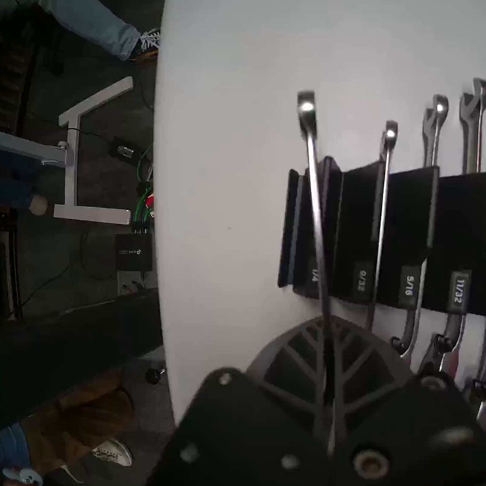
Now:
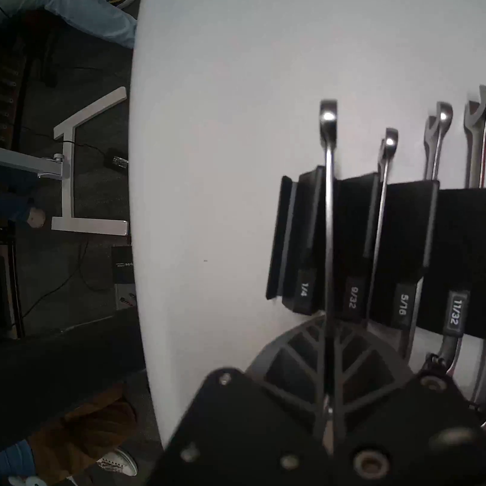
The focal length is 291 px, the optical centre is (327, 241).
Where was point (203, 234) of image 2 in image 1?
[228, 202]
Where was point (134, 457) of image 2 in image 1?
[129, 447]
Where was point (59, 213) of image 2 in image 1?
[61, 201]
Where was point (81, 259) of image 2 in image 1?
[82, 247]
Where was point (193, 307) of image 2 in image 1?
[215, 273]
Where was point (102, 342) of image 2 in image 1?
[107, 324]
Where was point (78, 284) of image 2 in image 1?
[78, 273]
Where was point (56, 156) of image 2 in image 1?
[61, 143]
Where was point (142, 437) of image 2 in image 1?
[138, 427]
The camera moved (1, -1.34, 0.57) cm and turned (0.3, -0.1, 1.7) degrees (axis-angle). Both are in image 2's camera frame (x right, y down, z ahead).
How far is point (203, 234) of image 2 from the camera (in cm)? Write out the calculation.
In image 1: (228, 202)
Lens distortion: small
With the camera's turn undone = (228, 202) rotated by (-0.3, 0.1, -1.7) degrees = (228, 207)
Disparity in y = 207 - 234 = -27 px
Pixels from centre = 207 - 241 = -34 px
Depth = (focal length × move down - pixels from centre × move ahead) / disparity = (291 × (-1.34) - (-34) × 0.57) / (-27) = (-389.94 - (-19.38)) / (-27) = -370.56 / (-27) = 13.7 cm
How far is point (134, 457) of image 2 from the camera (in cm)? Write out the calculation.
In image 1: (129, 447)
Lens distortion: too large to triangulate
Depth ≈ 113.3 cm
